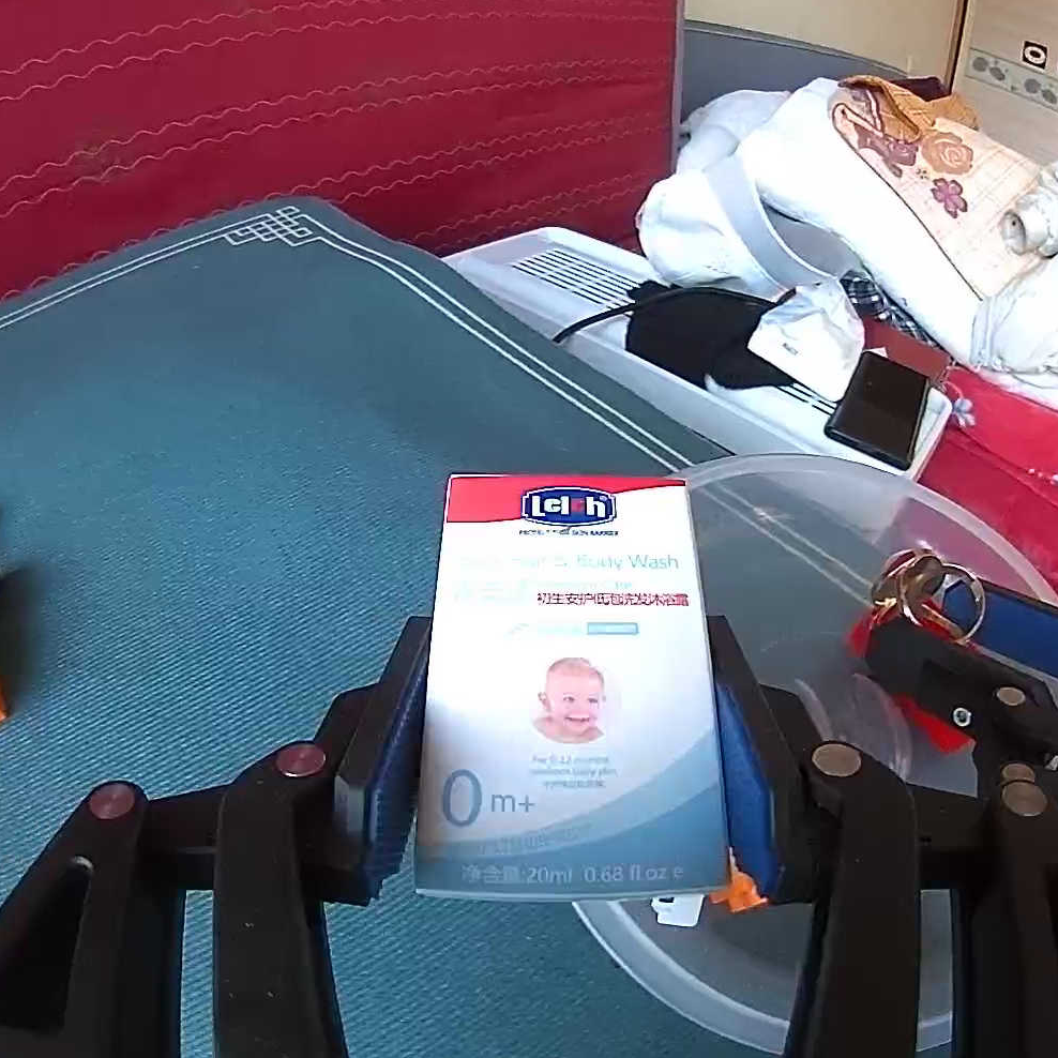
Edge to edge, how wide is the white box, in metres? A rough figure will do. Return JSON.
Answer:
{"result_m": 0.04}
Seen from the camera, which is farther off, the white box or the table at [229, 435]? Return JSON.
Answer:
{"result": "table"}
